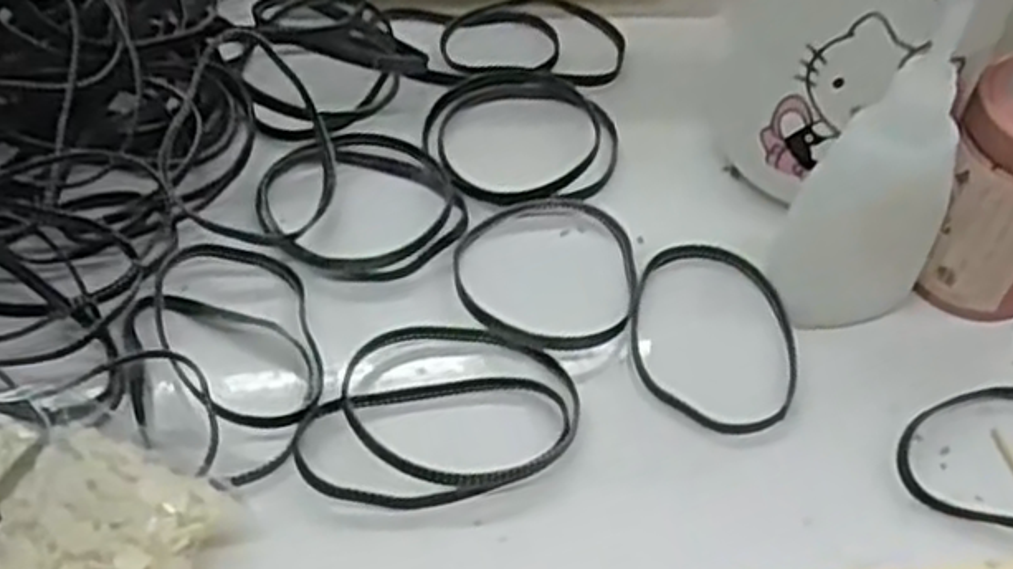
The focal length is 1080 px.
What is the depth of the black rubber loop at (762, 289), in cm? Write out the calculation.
Opposite edges: (714, 245), (714, 432)
Real size ~ 5.5 cm
Size in the image = 432 - 245 = 187 px
Depth = focal length * real size / size in the image = 1080 * 5.5 / 187 = 31.8 cm
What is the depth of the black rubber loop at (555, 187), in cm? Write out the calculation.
Opposite edges: (421, 138), (618, 138)
Real size ~ 6.6 cm
Size in the image = 618 - 421 = 197 px
Depth = focal length * real size / size in the image = 1080 * 6.6 / 197 = 36.2 cm
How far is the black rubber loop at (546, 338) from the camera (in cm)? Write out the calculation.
Opposite edges: (452, 276), (638, 277)
Real size ~ 5.6 cm
Size in the image = sqrt((638 - 452)**2 + (277 - 276)**2) = 186 px
Depth = focal length * real size / size in the image = 1080 * 5.6 / 186 = 32.5 cm
